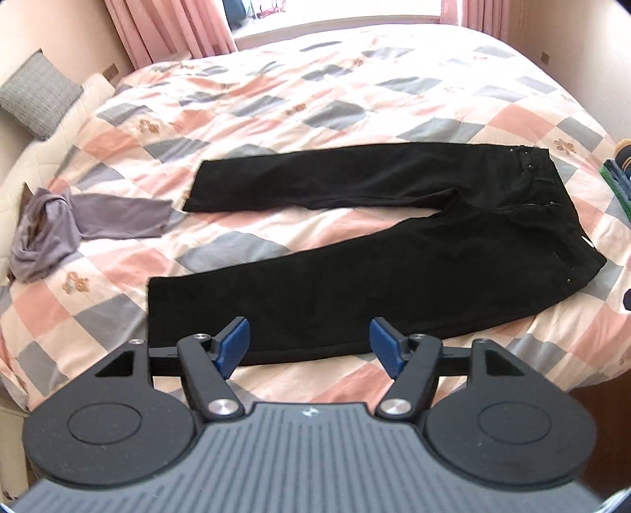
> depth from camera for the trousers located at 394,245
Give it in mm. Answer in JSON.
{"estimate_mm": 447}
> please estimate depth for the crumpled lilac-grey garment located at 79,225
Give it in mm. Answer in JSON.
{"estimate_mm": 543}
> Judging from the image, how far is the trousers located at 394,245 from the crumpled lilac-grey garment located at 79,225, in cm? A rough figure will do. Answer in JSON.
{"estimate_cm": 70}
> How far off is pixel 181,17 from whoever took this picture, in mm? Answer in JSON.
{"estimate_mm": 1145}
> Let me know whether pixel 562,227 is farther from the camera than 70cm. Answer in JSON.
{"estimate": false}
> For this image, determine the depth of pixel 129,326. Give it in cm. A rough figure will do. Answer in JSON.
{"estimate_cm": 45}
